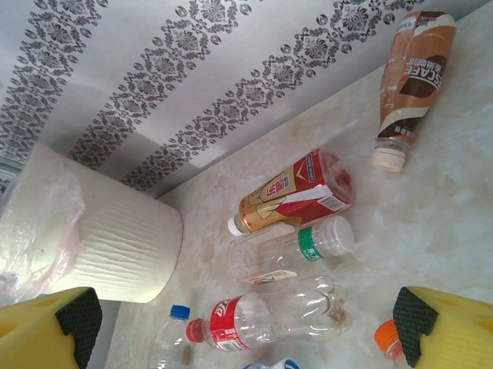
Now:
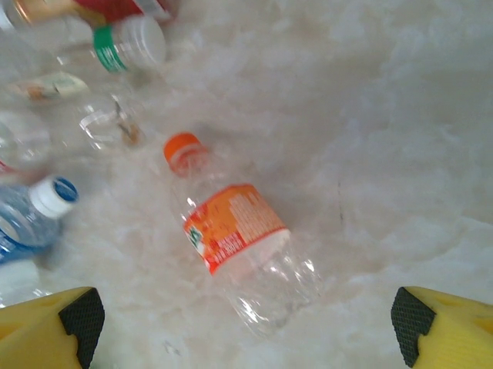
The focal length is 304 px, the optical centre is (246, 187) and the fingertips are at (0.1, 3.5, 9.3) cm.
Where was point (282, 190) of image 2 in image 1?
out of view
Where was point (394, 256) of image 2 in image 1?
out of view
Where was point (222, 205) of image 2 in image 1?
out of view
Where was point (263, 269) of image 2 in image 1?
out of view
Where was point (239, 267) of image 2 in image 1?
out of view
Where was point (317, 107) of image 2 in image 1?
out of view
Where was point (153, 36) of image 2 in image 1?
[343, 230]
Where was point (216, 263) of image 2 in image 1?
out of view
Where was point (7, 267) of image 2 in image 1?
out of view
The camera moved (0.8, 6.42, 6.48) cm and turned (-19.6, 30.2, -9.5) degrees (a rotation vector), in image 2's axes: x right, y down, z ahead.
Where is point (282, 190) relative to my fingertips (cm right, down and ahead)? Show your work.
Match in image 1: out of view, so can't triangulate
Estimated depth ≈ 23.4 cm
Right of the camera = (x - centre x) × depth / focal length = (282 - 246) × 23.4 / 304 = 2.8 cm
Down from the camera = (y - centre y) × depth / focal length = (190 - 187) × 23.4 / 304 = 0.2 cm
From the fingertips = (right, down, depth) - fingertips = (2.8, 0.2, 23.4) - (0.1, 3.5, 9.3) = (2.7, -3.3, 14.1) cm
Between the fingers? no
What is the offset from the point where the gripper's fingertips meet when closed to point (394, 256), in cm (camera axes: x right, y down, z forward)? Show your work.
Match in image 1: out of view, so can't triangulate
Estimated depth ≈ 20.5 cm
Right of the camera = (x - centre x) × depth / focal length = (394 - 246) × 20.5 / 304 = 10.0 cm
Down from the camera = (y - centre y) × depth / focal length = (256 - 187) × 20.5 / 304 = 4.7 cm
From the fingertips = (right, down, depth) - fingertips = (10.0, 4.7, 20.5) - (0.1, 3.5, 9.3) = (9.9, 1.2, 11.2) cm
Between the fingers? no
